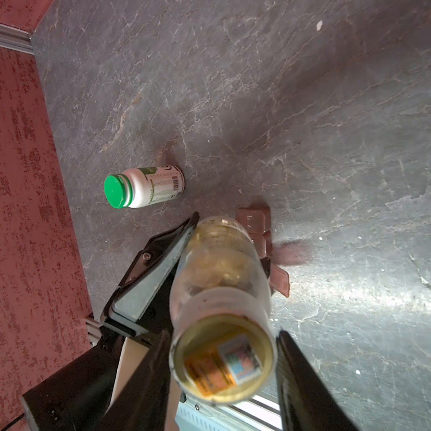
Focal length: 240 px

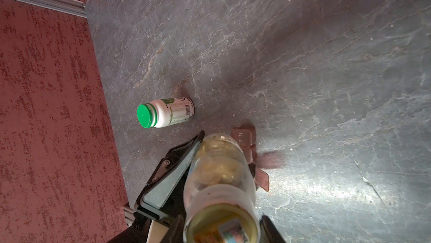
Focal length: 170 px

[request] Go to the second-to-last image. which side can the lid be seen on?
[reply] left
